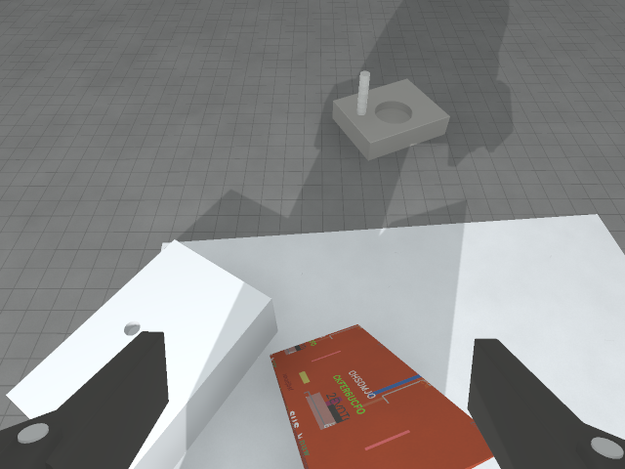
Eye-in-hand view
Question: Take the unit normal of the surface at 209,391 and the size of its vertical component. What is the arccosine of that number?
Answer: ~90°

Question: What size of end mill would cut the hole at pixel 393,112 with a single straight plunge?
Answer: ~3.4 cm

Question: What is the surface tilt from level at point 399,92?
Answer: ~0°

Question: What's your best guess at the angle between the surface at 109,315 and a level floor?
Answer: ~0°

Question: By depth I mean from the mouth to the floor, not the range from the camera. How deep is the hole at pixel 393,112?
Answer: ~0.8 cm

